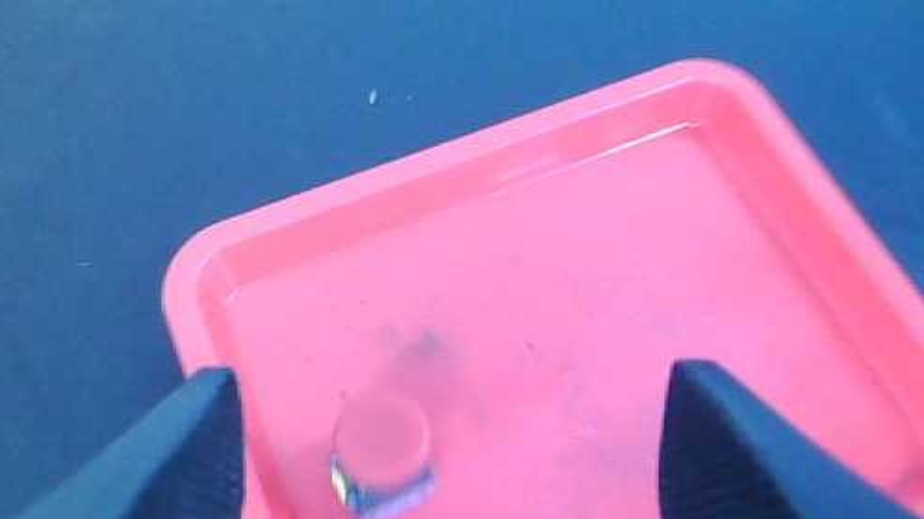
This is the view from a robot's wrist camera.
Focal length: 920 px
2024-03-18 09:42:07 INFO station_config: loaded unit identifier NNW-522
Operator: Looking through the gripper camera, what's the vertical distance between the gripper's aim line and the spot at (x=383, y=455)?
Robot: Looking through the wrist camera, the vertical separation between the gripper's forward line and the spot at (x=383, y=455) is 15 centimeters down.
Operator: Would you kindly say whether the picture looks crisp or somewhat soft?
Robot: Somewhat soft and grainy.
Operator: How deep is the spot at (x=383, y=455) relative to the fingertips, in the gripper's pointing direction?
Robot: The fingertips would come level with the spot at (x=383, y=455) after a forward move of 19 centimeters.
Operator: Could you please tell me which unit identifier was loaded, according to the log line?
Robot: NNW-522
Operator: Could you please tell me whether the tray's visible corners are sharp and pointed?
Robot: No, they are rounded.
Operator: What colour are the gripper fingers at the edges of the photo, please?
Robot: The gripper fingers are dark blue.
